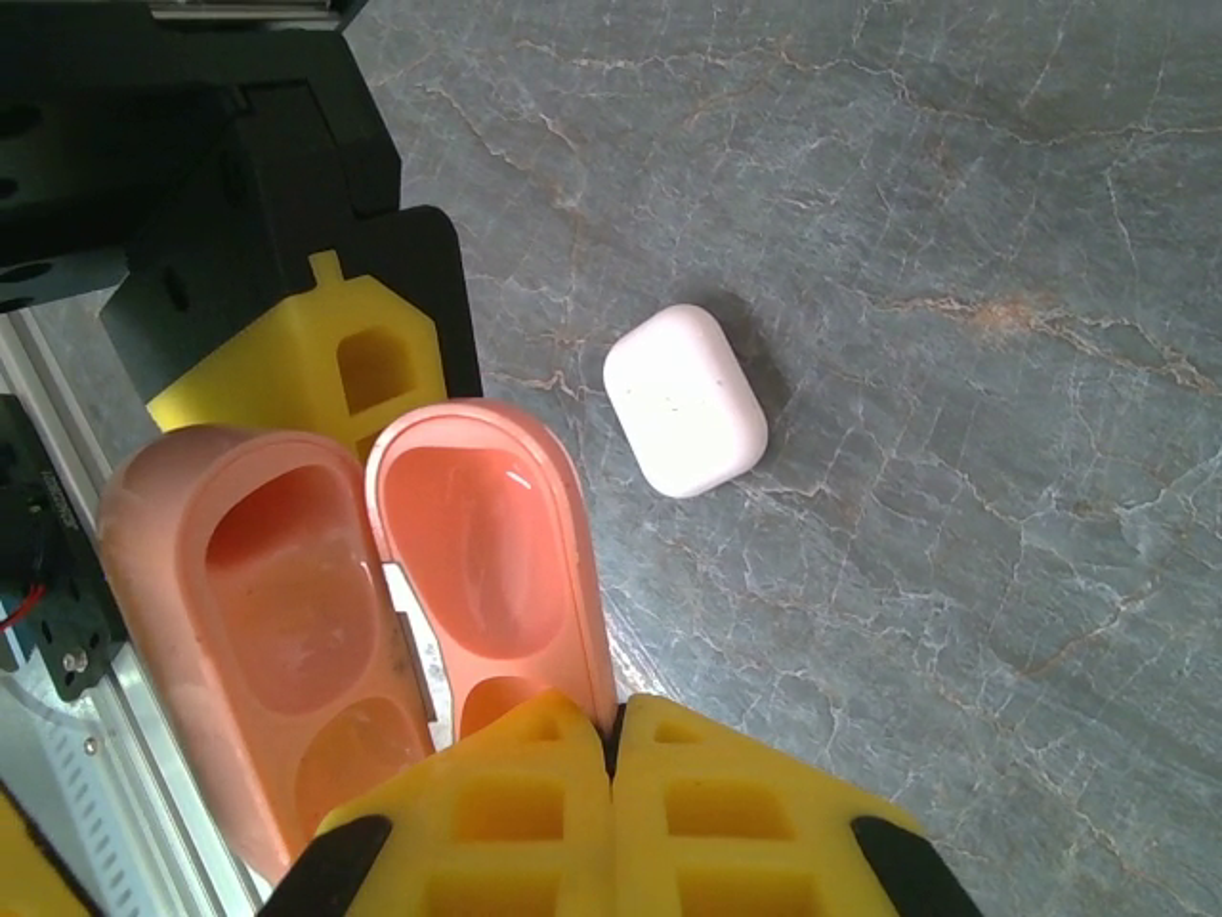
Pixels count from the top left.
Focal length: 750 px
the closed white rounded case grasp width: 0.04 m.
